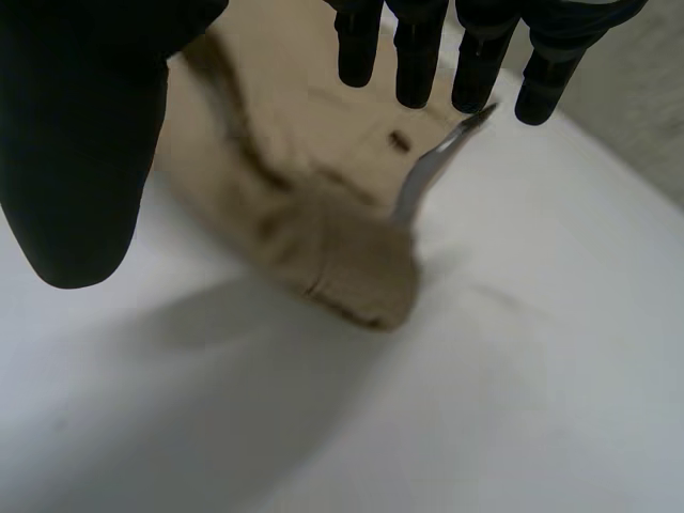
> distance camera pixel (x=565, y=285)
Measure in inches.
11.6 inches
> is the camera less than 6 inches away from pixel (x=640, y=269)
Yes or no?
no
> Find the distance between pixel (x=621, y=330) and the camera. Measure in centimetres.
28.7 centimetres
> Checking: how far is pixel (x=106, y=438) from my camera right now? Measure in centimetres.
12.8 centimetres
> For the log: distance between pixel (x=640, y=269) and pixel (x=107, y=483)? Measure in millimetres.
424 millimetres
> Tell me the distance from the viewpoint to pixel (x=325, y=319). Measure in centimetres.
18.9 centimetres
